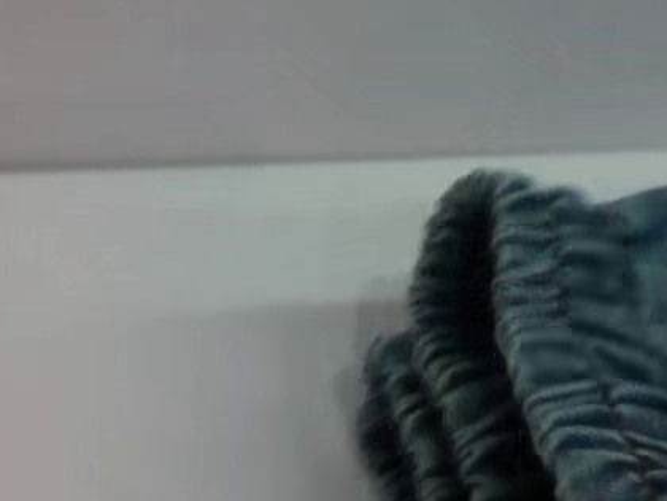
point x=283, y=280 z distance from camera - 0.303 m.
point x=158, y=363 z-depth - 0.274 m.
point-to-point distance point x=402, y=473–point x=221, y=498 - 0.048 m.
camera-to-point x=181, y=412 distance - 0.265 m.
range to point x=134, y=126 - 0.314 m.
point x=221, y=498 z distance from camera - 0.252 m.
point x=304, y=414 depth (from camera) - 0.272 m.
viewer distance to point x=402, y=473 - 0.259 m.
